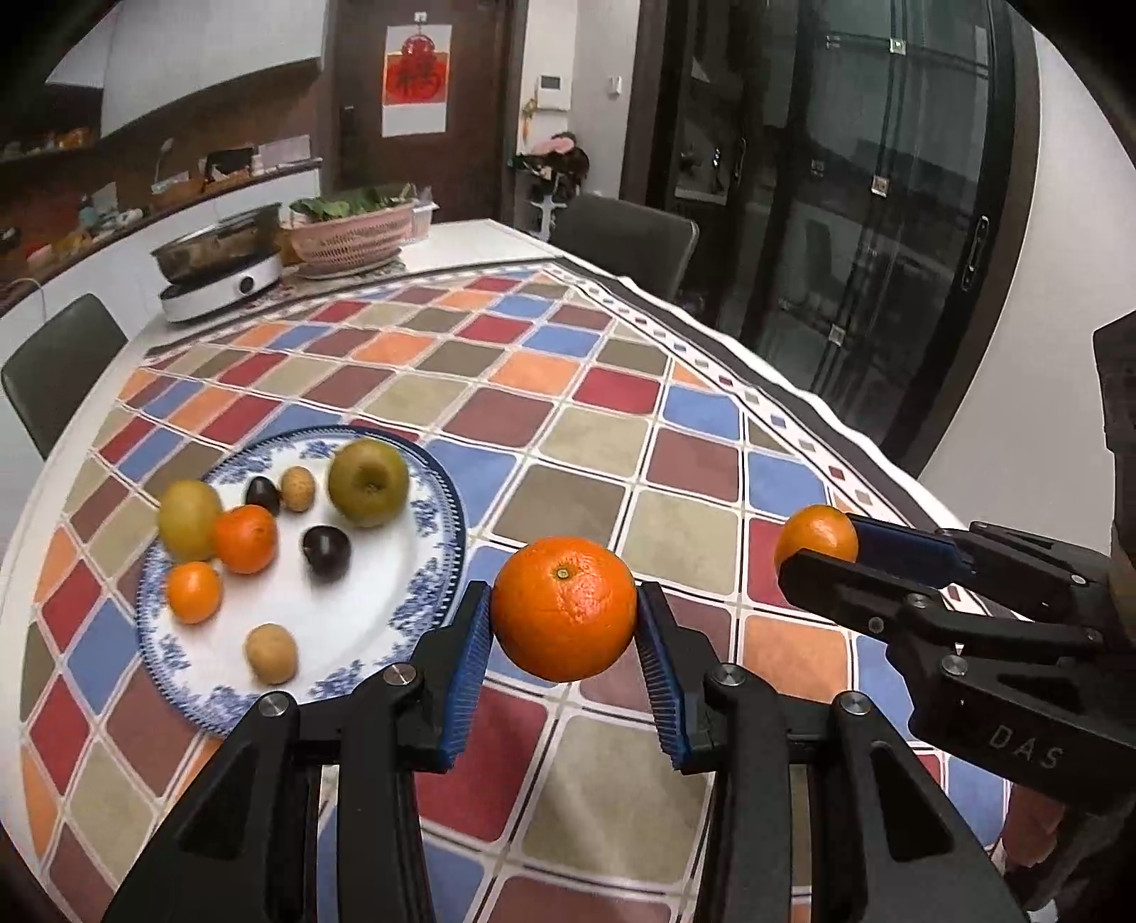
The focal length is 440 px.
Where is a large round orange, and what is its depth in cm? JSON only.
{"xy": [564, 608], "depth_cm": 10.2}
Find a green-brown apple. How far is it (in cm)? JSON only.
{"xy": [367, 481], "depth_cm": 21.1}
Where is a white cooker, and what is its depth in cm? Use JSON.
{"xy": [220, 295], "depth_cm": 47.2}
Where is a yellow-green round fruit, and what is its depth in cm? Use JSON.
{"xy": [188, 519], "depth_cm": 17.5}
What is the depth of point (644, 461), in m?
0.296
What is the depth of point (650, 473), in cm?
28.8
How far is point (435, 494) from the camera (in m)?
0.240
